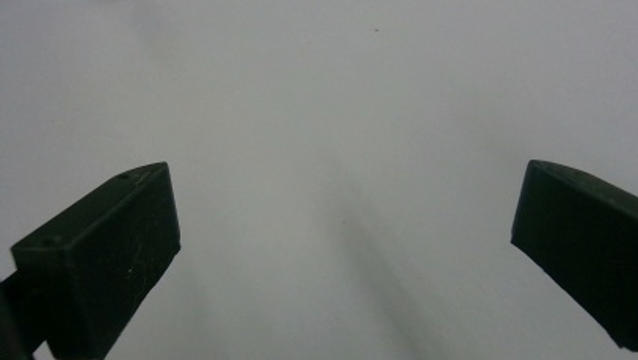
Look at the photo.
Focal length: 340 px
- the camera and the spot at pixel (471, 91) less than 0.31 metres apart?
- yes
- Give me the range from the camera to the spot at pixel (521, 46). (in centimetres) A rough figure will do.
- around 23 centimetres
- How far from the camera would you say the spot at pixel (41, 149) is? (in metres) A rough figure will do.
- around 0.22 metres
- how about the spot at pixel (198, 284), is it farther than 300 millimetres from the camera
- no
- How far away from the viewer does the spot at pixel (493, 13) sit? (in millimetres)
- around 248 millimetres
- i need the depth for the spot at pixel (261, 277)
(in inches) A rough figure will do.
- around 7 inches
